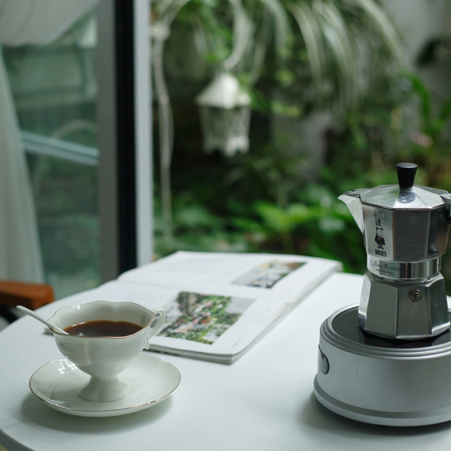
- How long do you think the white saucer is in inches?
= 5.7
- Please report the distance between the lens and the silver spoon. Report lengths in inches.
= 38.8
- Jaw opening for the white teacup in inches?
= 3.9
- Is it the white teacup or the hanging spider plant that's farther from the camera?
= hanging spider plant
